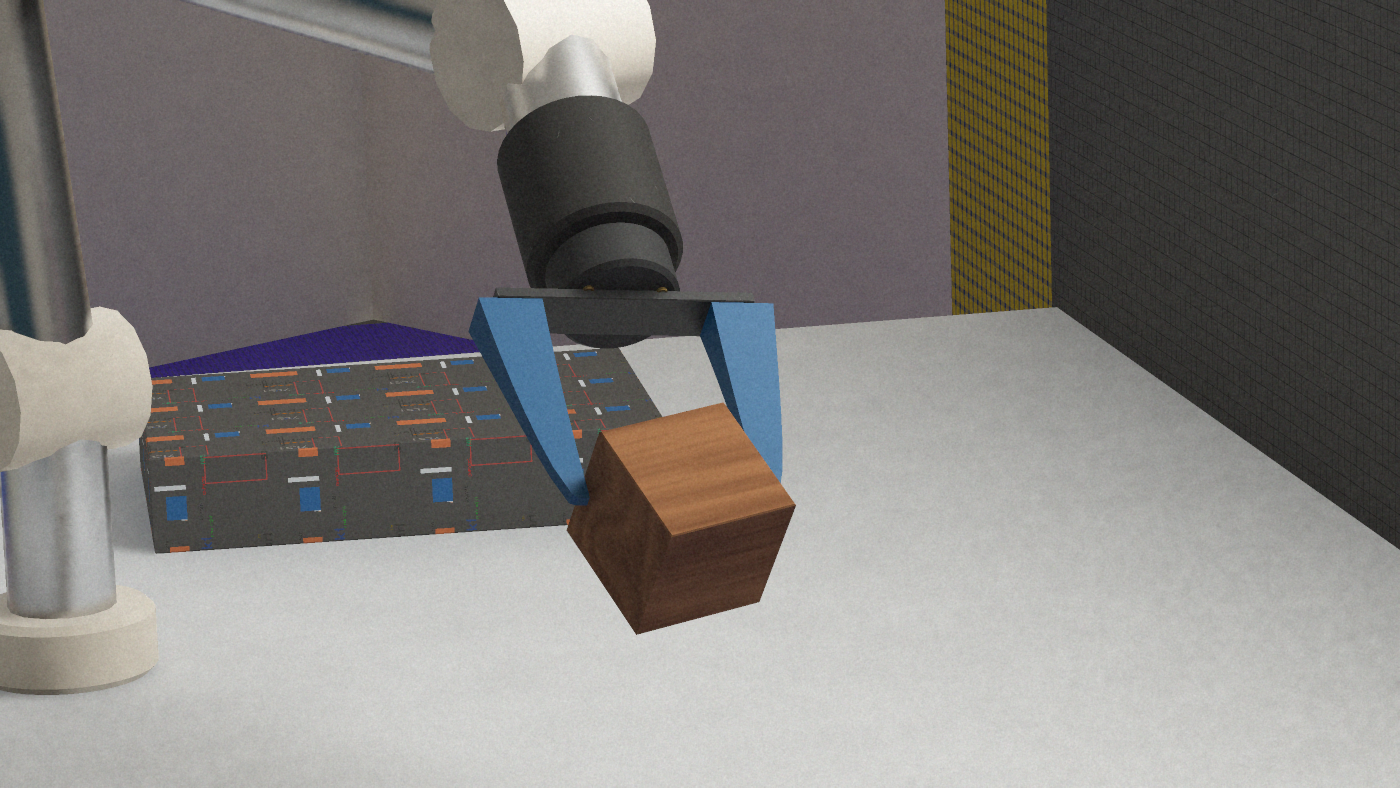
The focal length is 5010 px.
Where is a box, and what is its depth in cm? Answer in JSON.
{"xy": [363, 451], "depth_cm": 277.3}
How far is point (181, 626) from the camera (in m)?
2.619
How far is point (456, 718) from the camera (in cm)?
243.7
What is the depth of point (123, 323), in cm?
251.2
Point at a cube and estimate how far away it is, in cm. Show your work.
Position in the image: (680, 517)
Opposite edges: (576, 544), (784, 489)
Span in the image = √((784 − 576)² + (544 − 489)²) = 215 px
Physical span ≈ 9.6 cm
Distance = focal length × physical span / span in the image = 5010 × 9.6 / 215 = 223.7 cm
